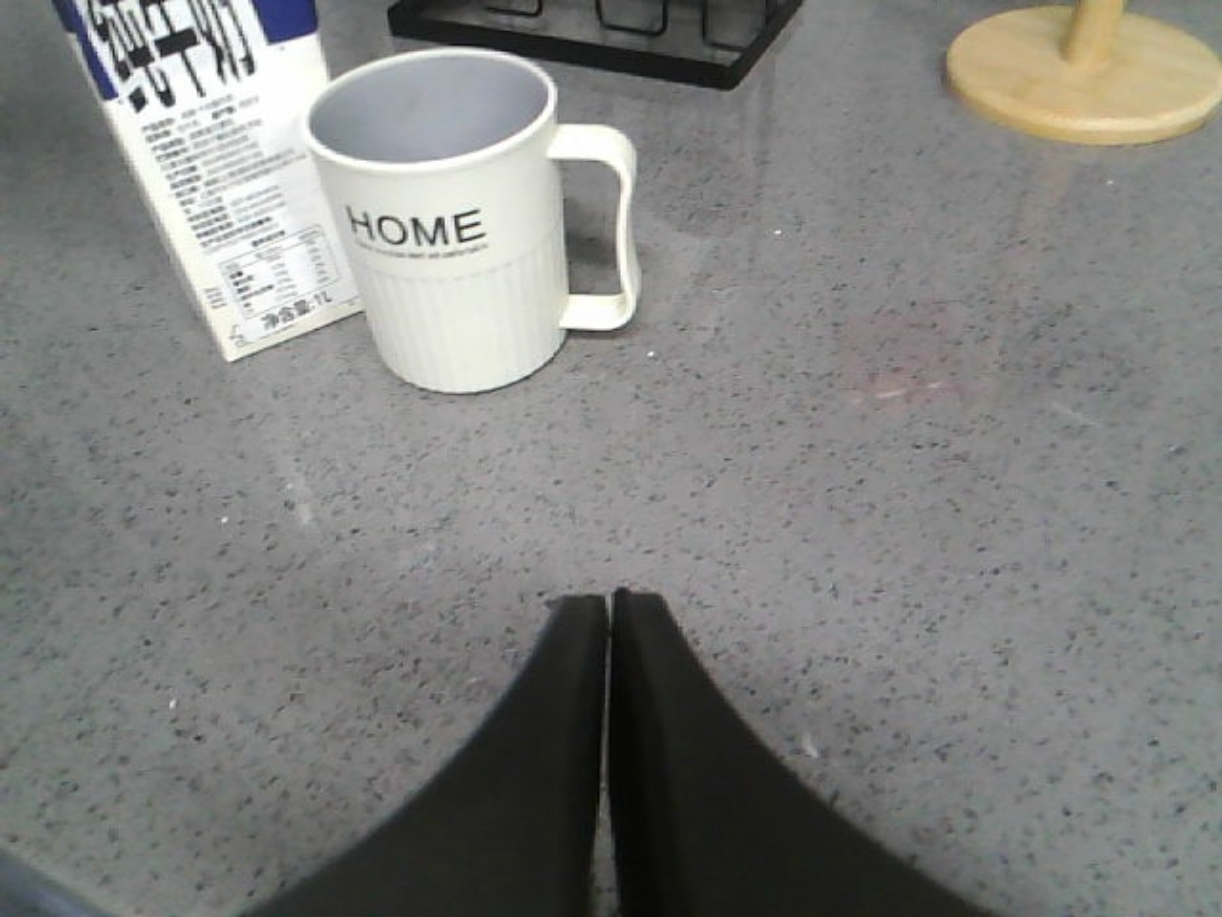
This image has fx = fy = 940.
depth at the milk: 33.1 cm.
the cup aperture needed: 10.2 cm.
the cup depth from viewpoint: 29.6 cm.
